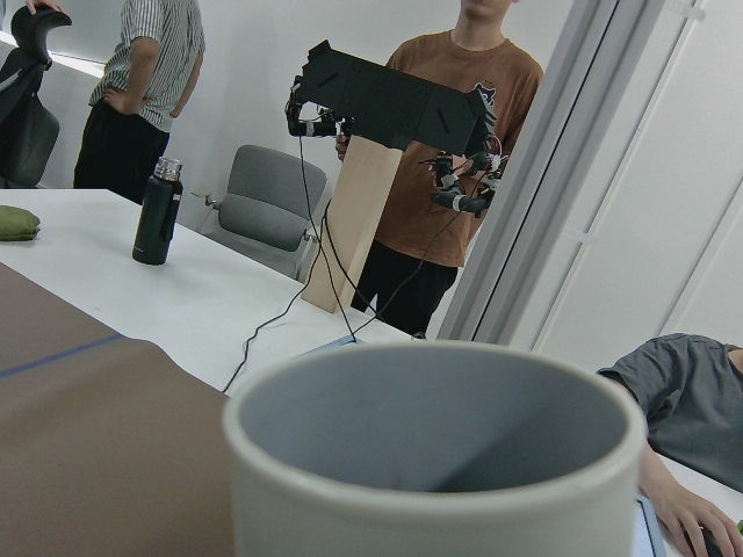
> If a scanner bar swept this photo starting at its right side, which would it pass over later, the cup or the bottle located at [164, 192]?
The bottle.
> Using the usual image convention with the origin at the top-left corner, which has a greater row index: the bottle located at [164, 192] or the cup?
The cup.
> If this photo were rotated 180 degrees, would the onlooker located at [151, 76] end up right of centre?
Yes.
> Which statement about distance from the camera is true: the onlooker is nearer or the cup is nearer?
The cup is nearer.
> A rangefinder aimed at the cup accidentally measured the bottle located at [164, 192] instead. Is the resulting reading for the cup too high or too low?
Too high.
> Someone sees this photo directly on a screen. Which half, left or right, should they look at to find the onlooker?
Left.
